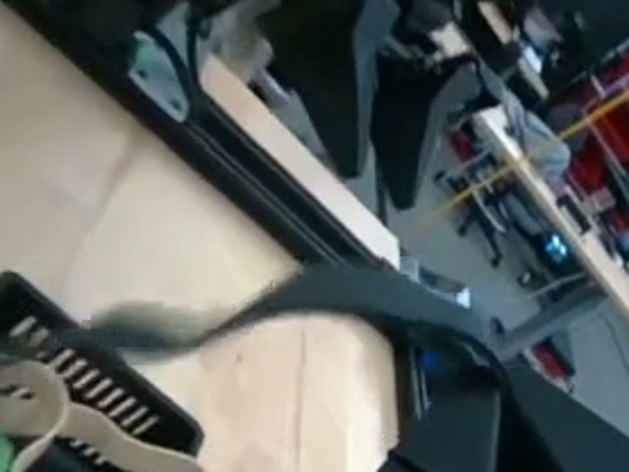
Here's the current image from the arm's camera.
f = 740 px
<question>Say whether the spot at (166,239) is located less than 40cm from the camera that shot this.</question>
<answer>no</answer>
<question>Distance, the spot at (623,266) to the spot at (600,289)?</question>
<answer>0.291m</answer>
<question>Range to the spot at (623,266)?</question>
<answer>3.086m</answer>
